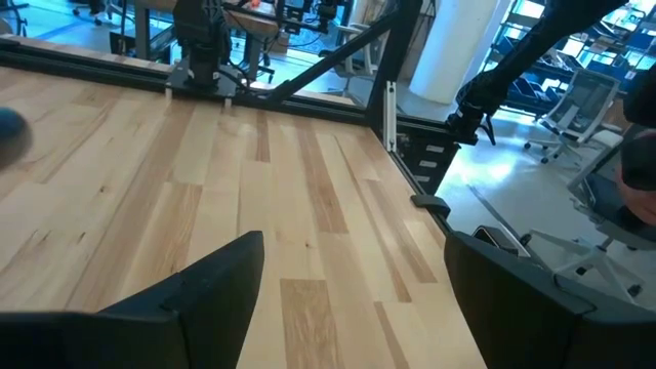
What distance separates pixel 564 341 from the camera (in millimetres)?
60

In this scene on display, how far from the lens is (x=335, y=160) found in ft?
1.849

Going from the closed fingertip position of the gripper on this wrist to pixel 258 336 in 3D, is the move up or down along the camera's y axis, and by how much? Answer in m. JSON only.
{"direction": "down", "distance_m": 0.099}

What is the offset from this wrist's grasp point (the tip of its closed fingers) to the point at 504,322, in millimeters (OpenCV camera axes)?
(31, 12, -33)

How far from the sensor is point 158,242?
320mm

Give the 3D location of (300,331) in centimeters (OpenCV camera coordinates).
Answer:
(-2.5, 12.0, 27.7)

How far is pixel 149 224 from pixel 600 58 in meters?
4.751

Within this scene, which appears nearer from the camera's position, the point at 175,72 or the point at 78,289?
the point at 78,289

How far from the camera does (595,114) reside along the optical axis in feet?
11.004

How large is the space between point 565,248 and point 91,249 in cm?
237.2

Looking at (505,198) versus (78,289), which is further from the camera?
(505,198)

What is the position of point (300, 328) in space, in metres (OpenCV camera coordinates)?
(-0.025, 0.118, 0.279)

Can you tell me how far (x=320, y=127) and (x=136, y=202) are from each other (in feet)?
1.279

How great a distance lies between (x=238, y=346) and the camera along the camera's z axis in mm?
84

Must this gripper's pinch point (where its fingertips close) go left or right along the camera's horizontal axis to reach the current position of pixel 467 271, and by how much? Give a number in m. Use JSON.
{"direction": "right", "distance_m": 0.028}

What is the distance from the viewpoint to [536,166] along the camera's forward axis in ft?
11.019

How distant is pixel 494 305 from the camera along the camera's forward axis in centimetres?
8.1

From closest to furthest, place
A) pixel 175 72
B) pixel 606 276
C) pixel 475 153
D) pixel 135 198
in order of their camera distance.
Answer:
1. pixel 135 198
2. pixel 175 72
3. pixel 606 276
4. pixel 475 153

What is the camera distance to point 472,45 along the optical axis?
3.600 metres

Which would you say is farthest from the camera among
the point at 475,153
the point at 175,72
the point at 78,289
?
the point at 475,153

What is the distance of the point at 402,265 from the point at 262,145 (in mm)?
302

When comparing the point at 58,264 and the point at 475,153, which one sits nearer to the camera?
the point at 58,264

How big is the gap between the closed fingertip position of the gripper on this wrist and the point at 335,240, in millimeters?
281

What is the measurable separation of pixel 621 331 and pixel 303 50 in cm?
374.1

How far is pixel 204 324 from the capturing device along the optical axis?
2.56 inches

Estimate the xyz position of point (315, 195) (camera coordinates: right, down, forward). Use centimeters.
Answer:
(-2.1, 1.0, 45.6)

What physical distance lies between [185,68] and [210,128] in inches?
7.71
